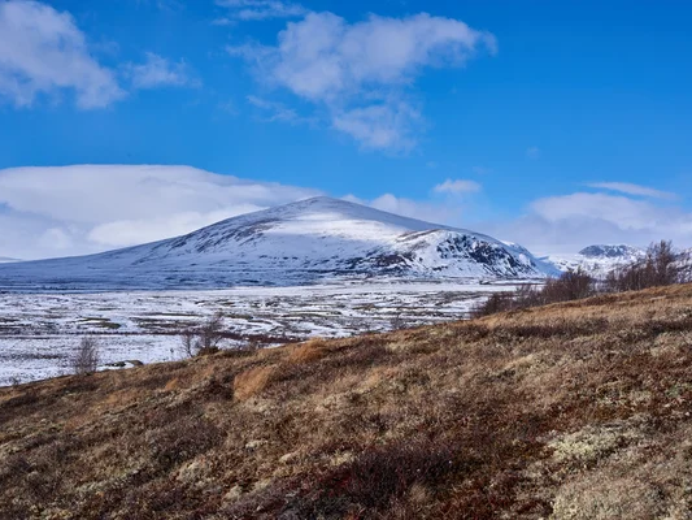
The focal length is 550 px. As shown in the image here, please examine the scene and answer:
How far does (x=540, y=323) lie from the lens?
24.9 meters

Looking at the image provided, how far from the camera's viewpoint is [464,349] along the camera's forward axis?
65.3ft

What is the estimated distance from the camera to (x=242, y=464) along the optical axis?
39.9 feet

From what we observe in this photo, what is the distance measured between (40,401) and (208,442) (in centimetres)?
2281

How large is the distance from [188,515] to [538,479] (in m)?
6.21

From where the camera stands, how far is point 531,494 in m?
8.18

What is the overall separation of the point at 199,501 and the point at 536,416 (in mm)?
7096

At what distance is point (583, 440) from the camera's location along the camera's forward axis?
9785 millimetres

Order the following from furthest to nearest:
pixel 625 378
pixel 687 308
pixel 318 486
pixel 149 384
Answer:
pixel 149 384, pixel 687 308, pixel 625 378, pixel 318 486

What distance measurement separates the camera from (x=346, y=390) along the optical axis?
16.5 meters

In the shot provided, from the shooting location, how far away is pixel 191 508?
1042cm

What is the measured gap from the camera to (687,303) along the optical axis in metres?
26.3

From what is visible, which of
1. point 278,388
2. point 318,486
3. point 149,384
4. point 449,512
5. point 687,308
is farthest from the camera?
point 149,384

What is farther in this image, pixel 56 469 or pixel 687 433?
pixel 56 469

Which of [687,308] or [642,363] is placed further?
[687,308]

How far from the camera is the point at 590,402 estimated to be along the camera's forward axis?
38.5 ft

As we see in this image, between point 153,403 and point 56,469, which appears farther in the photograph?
point 153,403

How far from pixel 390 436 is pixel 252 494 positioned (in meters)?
3.25

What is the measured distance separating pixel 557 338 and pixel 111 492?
14.6 meters

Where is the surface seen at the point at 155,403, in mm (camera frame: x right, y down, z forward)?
(-7485, 5632, 21272)

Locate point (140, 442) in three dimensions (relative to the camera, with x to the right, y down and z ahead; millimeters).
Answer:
(-5838, 5195, 15431)

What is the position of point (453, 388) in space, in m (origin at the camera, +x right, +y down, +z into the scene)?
(2.88, 3.44, 14.68)

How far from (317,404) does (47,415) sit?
18.2m
